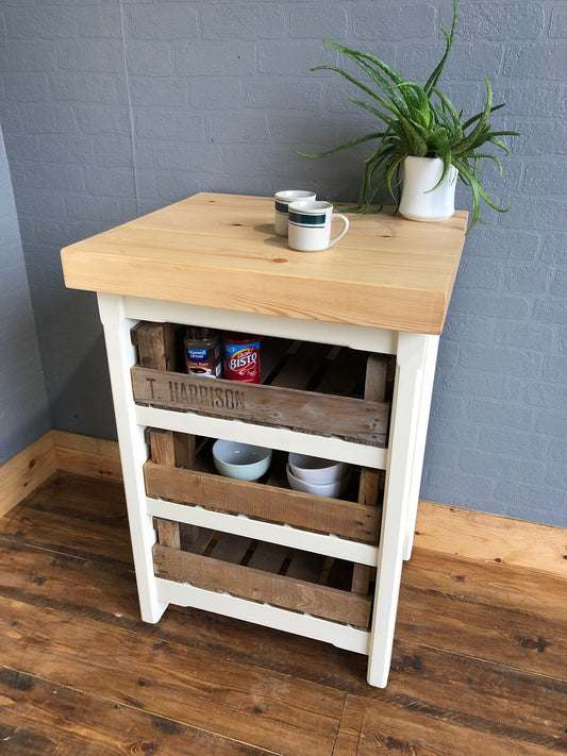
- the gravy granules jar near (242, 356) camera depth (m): 1.9
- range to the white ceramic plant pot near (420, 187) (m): 1.9
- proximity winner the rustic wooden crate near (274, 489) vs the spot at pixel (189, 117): rustic wooden crate near (274, 489)
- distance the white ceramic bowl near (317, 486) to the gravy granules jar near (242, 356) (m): 0.3
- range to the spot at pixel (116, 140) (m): 2.3
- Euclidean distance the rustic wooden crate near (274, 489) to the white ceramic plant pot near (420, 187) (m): 0.7
